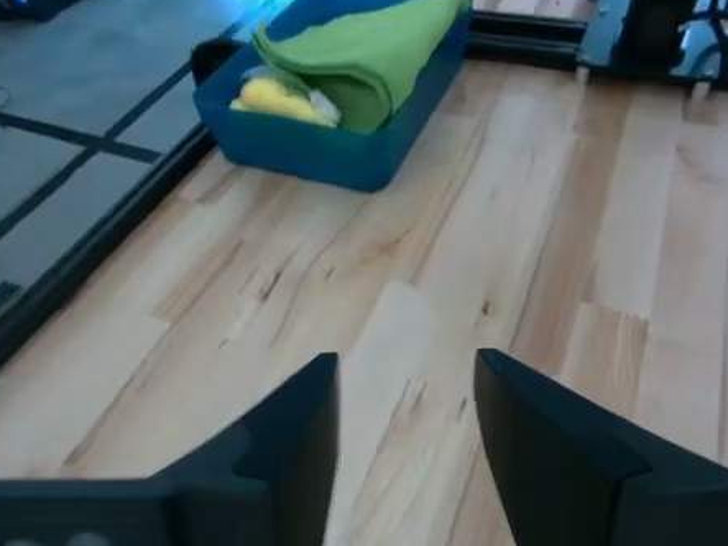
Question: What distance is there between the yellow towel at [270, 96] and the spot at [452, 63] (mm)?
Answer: 213 millimeters.

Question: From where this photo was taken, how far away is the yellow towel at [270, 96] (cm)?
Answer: 42.6 centimeters.

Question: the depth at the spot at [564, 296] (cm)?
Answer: 37.1 centimeters.

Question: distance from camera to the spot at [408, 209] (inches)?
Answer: 17.4 inches.

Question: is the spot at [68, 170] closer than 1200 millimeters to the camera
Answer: No.

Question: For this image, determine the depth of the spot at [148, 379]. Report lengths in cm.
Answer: 35.7 centimeters.

